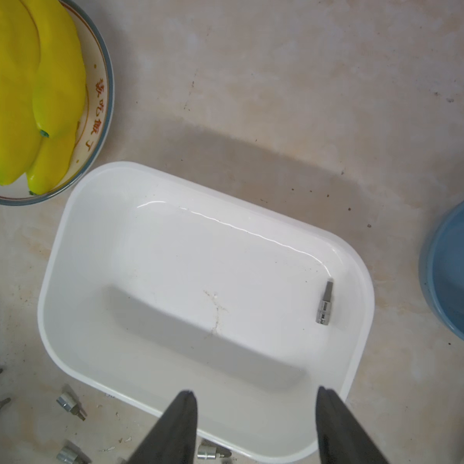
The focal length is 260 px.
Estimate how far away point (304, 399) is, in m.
0.23
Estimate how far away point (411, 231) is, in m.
0.24
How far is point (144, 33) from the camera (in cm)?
26.6
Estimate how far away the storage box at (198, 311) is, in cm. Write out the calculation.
True span ≈ 24.5 cm
Edge pixels: (49, 257), (357, 369)
Span in pixels = √((357 - 49)² + (369 - 257)²) = 328 px
Depth = focal length · true span / span in pixels = 260 · 24.5 / 328 = 19.4 cm
